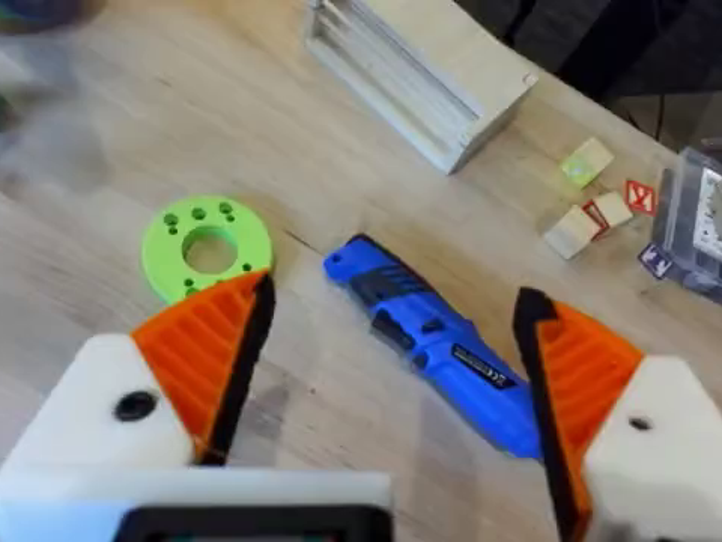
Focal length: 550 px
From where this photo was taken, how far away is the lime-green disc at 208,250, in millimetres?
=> 404 millimetres
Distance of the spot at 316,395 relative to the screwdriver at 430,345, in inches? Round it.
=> 3 inches
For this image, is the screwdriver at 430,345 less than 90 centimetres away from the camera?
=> yep
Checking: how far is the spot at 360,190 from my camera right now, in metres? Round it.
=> 0.46 metres
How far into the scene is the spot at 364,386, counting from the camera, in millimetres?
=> 397 millimetres
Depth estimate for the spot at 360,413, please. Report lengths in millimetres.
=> 389 millimetres
